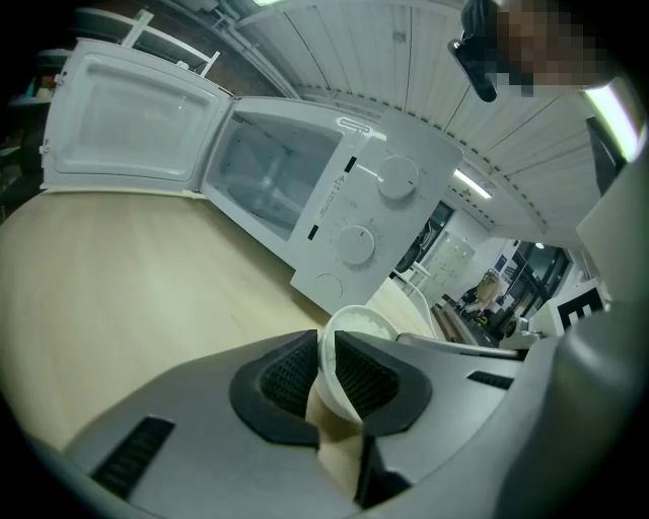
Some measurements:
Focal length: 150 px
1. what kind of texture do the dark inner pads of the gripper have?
ridged, textured grip
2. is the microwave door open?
yes, the microwave door is open.
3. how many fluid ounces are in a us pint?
16 fluid ounces
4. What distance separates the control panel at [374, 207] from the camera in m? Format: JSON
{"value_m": 0.145}
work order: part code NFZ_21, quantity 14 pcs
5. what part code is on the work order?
the part code is NFZ_21.
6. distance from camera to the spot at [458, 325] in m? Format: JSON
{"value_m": 2.533}
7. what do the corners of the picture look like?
dark, heavily vignetted
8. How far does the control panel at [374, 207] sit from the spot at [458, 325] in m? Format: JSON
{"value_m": 4.044}
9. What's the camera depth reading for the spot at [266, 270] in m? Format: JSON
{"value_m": 0.228}
